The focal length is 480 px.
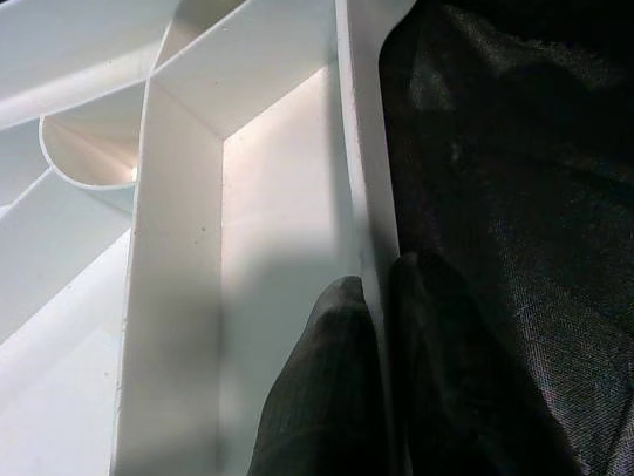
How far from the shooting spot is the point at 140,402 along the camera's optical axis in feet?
0.341

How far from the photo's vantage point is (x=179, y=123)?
151 mm

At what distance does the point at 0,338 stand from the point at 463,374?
18.3 cm

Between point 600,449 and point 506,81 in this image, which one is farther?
point 506,81

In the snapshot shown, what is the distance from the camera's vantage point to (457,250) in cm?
11.7

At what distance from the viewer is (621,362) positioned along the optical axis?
9.1cm

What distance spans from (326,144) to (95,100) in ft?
0.238

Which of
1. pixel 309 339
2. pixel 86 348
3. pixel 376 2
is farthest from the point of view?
pixel 86 348

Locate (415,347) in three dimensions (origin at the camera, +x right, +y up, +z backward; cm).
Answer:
(1.5, -1.7, -7.2)

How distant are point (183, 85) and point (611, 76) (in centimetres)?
11.9

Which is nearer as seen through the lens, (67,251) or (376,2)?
(376,2)

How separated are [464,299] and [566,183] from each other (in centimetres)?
5.4

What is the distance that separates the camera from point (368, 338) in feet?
0.244

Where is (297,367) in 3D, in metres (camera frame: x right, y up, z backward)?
(-0.003, -0.019, -0.069)

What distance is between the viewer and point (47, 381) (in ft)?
0.542

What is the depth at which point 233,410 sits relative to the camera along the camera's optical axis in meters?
0.126

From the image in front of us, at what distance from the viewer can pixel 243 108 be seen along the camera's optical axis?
0.520 ft

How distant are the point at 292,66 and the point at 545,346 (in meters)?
0.107

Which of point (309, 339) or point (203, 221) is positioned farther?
point (203, 221)

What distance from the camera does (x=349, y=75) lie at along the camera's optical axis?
0.098m

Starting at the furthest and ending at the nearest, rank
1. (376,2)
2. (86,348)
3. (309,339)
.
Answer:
(86,348) → (376,2) → (309,339)

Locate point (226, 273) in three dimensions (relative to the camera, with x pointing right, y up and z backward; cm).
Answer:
(-2.7, -1.1, -14.4)

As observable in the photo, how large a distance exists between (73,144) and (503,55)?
137 millimetres
